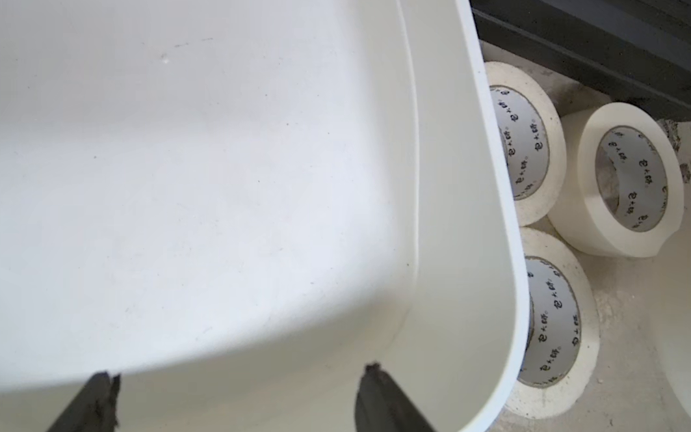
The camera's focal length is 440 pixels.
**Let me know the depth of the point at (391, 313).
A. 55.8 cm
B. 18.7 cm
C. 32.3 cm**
C.

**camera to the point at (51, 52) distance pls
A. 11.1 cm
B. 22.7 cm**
B.

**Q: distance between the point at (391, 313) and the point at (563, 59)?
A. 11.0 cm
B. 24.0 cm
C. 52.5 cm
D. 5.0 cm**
B.

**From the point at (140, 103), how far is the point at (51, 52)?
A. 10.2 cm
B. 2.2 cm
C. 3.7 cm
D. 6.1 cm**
D.

